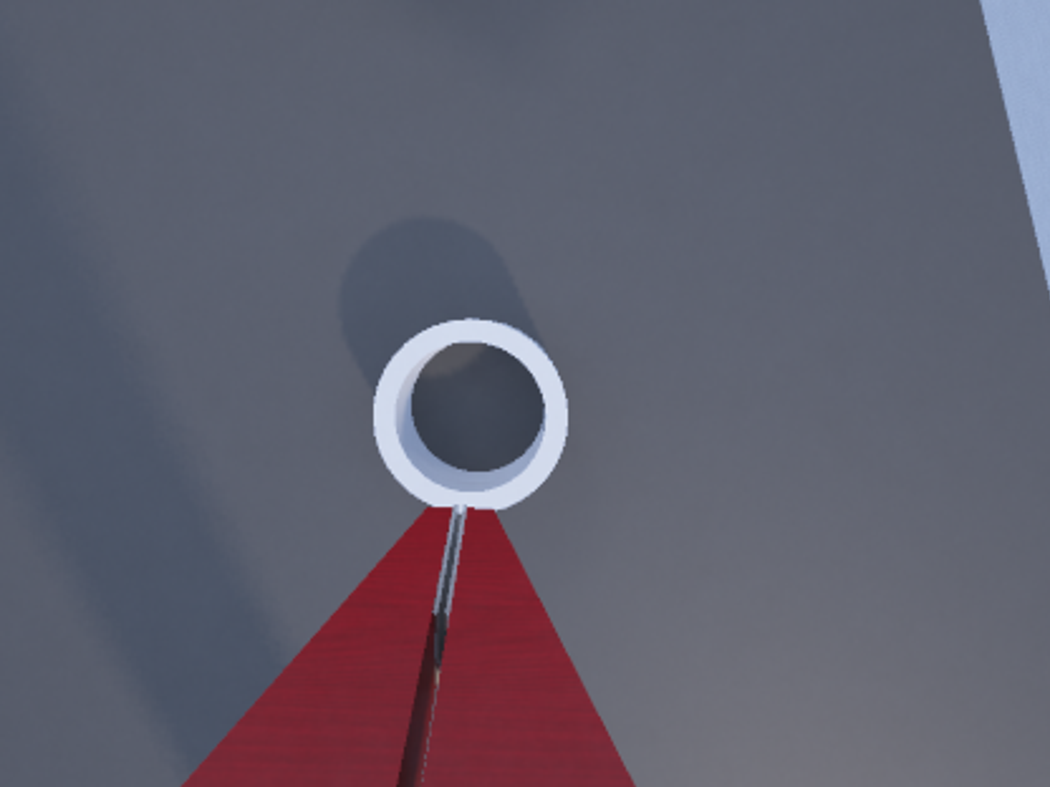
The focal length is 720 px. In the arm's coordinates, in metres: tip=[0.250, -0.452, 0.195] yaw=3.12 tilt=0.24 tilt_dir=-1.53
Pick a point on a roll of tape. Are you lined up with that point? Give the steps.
Roll of tape: at (435, 470)
Going straight down, the gripper lands at: (513, 380)
Error right in the picture ≈ -0.041 m
Error up in the picture ≈ -0.046 m
Picture right, in the arm's axes = (cos(yaw), sin(yaw)) = (cos(3.12), sin(3.12)) = (-1.000, 0.022)
Picture up, in the arm's axes = (-sin(yaw), cos(yaw)) = (-0.022, -1.000)
Move = error right × picture right + error up × picture up = -0.041 × (-1.000, 0.022) + (-0.046) × (-0.022, -1.000) = (0.042, 0.045) m
Target = tip + move = (0.250, -0.452) + (0.042, 0.045) = (0.292, -0.407) m
Length of the move = √(0.042² + 0.045²) = 0.062 m
Lined up (within 0.02 m)? 0.062 ≥ 0.02, so no
